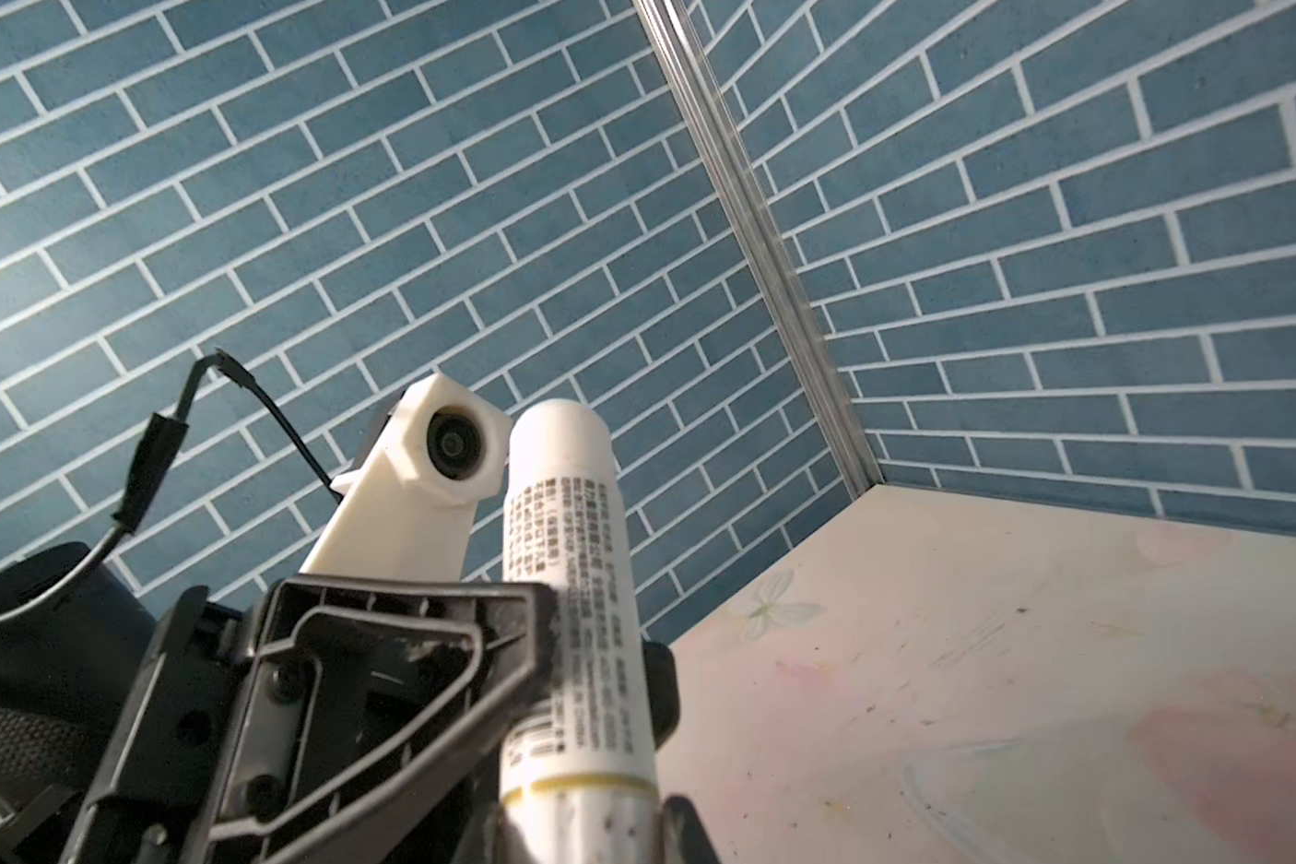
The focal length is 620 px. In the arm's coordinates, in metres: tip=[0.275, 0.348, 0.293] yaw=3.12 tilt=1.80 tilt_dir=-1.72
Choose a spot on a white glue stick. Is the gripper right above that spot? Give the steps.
White glue stick: pixel (577, 755)
Spot straight below the gripper: (570, 833)
Gap right in the image ≈ 0.007 m
Gap up in the image ≈ 0.000 m
Image right, in the arm's axes = (cos(yaw), sin(yaw)) = (cos(3.12), sin(3.12)) = (-1.000, 0.022)
Image up, in the arm's axes = (-sin(yaw), cos(yaw)) = (-0.022, -1.000)
Move = gap right · image right + gap up · image up = 0.007 · (-1.000, 0.022) + 0.000 · (-0.022, -1.000) = (-0.007, 0.000) m
Target = tip + move = (0.275, 0.348) + (-0.007, 0.000) = (0.268, 0.348) m
Length of the move = √((-0.007)² + 0.000²) = 0.007 m
Lined up (within 0.02 m)? 0.007 < 0.02, so yes
